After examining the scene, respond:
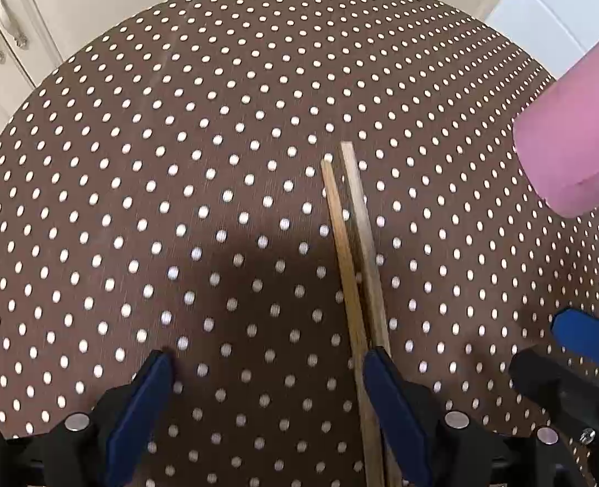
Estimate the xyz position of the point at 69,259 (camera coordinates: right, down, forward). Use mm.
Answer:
(-94, 5, 117)

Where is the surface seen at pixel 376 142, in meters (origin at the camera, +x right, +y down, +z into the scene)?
(0.038, -0.049, 0.157)

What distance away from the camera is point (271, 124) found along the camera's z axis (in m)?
0.150

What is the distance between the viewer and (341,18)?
185 millimetres

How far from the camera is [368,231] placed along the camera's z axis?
0.141 meters

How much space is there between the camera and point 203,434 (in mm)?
109

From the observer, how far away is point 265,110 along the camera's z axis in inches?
5.96

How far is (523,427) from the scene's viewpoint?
13.2cm

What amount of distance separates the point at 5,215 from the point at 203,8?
6.41 inches

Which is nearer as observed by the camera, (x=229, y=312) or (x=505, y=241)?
(x=229, y=312)

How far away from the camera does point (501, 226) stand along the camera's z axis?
0.159 metres

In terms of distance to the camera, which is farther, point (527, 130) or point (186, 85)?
point (527, 130)

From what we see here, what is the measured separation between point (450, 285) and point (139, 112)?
0.539 ft

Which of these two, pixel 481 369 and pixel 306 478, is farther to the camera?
pixel 481 369

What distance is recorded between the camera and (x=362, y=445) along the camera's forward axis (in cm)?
11.8

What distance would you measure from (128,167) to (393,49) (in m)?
0.167

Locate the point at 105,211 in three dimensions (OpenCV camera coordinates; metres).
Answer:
(-0.080, -0.014, 0.125)

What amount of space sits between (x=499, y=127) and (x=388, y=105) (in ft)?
0.272

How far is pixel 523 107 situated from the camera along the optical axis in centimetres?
19.6

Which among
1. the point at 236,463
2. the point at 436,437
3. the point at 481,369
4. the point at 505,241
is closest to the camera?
the point at 436,437

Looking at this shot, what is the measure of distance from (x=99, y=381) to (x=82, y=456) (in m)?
0.059

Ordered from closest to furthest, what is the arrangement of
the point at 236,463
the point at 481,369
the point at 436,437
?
the point at 436,437 → the point at 236,463 → the point at 481,369

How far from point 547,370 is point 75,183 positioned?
0.194 meters
